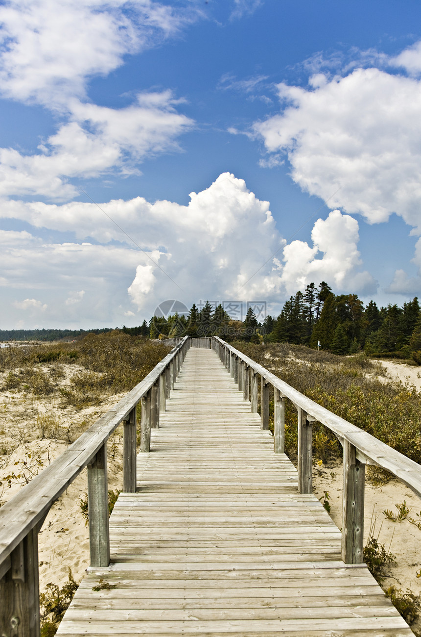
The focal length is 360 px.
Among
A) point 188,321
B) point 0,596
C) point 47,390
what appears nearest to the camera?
point 0,596

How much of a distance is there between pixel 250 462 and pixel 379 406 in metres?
3.90

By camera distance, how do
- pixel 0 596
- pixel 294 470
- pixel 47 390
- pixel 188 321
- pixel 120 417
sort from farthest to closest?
1. pixel 188 321
2. pixel 47 390
3. pixel 294 470
4. pixel 120 417
5. pixel 0 596

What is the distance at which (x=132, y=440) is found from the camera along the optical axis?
3.72 m

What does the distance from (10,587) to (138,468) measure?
10.4 feet

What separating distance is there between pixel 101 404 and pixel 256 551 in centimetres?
785

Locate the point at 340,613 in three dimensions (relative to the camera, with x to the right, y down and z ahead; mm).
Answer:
(813, 1836, 2268)

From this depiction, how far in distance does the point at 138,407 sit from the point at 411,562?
6.64 meters

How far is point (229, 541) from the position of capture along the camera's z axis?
3.03 m

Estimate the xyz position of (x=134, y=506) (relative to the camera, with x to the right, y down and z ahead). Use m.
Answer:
(-0.75, 1.85, 3.60)

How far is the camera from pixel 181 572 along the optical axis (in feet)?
8.63

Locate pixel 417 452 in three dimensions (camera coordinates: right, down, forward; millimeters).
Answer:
(3198, 2074, 5629)

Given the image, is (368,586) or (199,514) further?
(199,514)

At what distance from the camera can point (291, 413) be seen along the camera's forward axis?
750 centimetres

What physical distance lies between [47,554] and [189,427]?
118 inches

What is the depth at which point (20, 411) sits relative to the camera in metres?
9.27

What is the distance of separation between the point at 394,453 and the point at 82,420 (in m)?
7.60

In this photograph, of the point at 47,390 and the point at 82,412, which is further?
the point at 47,390

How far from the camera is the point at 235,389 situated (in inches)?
405

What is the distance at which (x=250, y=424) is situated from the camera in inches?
262

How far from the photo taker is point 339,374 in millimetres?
14859

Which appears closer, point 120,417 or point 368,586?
point 368,586

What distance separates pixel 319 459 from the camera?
19.0 ft
